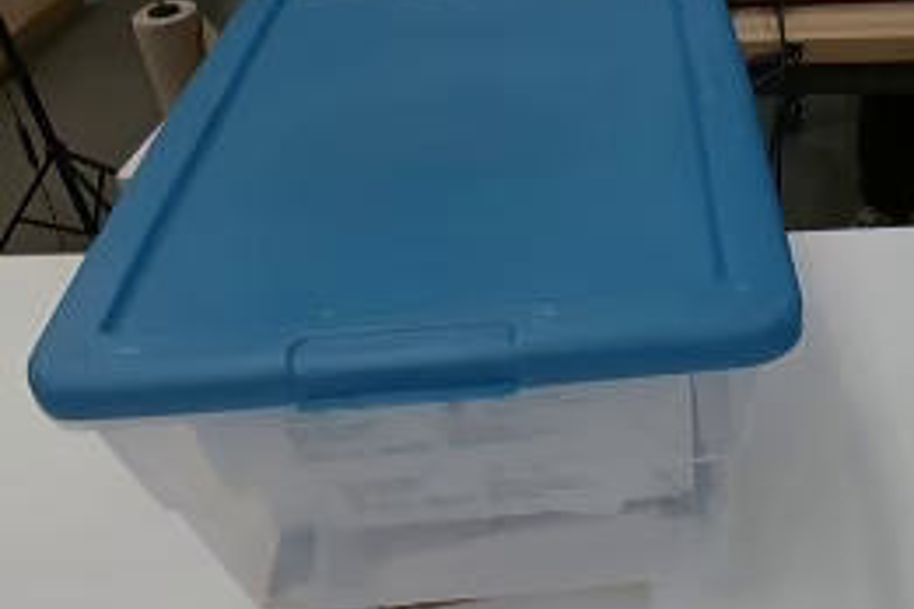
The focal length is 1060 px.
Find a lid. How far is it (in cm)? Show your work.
Pixel: (457, 166)
Opposite edges: (116, 207), (762, 153)
Size in the image = sqrt((762 - 116)**2 + (207 - 153)**2) = 648 px
True size ~ 29.3 cm
Depth = focal length * true size / size in the image = 1060 * 29.3 / 648 = 47.9 cm
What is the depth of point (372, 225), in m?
0.489
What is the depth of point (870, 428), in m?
0.634
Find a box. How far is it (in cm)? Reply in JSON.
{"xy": [474, 481], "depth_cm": 47.6}
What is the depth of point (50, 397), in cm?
40.1
